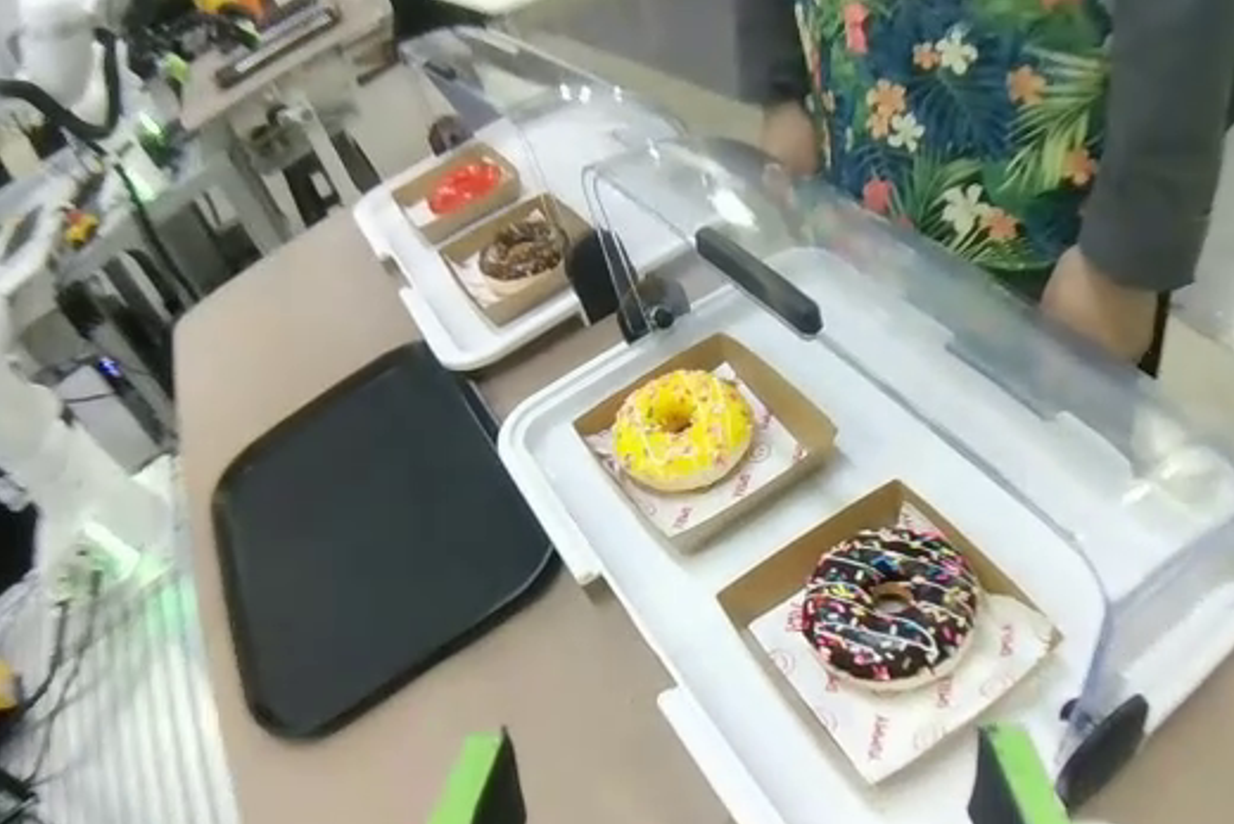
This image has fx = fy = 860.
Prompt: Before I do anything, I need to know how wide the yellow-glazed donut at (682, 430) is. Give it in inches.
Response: Approx. 3.7 in.

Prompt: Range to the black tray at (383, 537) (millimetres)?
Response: Approx. 615 mm.

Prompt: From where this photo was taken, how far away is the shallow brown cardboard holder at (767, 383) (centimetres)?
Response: Approx. 57.6 cm.

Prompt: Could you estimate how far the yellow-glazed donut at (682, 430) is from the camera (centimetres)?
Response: Approx. 58.2 cm.

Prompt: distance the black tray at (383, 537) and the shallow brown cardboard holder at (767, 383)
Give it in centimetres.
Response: Approx. 30.9 cm.

